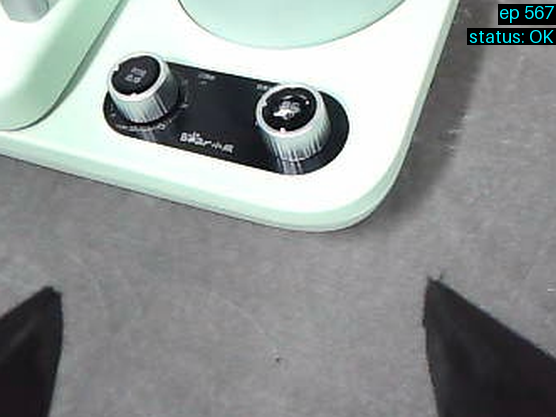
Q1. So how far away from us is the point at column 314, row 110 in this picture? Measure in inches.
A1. ~13.9 inches

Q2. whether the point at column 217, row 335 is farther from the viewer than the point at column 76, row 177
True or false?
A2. false

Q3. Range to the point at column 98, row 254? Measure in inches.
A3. ~16.5 inches

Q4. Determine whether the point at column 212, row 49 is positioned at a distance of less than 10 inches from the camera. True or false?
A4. false

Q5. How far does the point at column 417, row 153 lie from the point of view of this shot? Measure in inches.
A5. ~16.3 inches

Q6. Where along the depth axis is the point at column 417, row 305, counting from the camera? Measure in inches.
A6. ~14.8 inches

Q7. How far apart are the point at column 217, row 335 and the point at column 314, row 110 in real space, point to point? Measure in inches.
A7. ~4.8 inches

